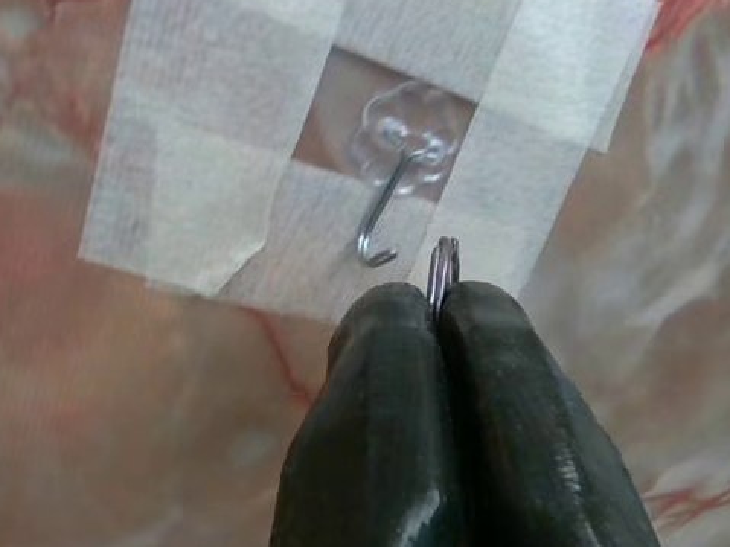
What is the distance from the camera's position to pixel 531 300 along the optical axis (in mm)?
149

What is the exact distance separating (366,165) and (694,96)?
79 mm

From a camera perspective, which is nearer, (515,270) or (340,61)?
(340,61)

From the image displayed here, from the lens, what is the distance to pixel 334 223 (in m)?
0.123

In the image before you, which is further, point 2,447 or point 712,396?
point 712,396

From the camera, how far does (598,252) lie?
149 millimetres

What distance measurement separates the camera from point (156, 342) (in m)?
0.123

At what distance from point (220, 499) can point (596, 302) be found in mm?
104

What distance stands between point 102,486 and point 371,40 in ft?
0.351

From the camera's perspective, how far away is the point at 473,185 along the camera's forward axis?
0.130 meters

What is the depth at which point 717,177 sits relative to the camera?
5.94 inches

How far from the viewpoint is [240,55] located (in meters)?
0.104

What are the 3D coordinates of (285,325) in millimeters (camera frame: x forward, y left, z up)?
(131, 17, -11)

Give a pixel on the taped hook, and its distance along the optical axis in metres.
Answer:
(383, 200), 0.124 metres

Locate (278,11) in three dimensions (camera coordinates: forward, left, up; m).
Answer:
(0.103, 0.015, 0.044)

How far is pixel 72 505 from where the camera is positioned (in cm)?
13.4

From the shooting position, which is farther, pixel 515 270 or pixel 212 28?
pixel 515 270

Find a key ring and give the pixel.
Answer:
(439,267)

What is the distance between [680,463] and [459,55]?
6.07 inches
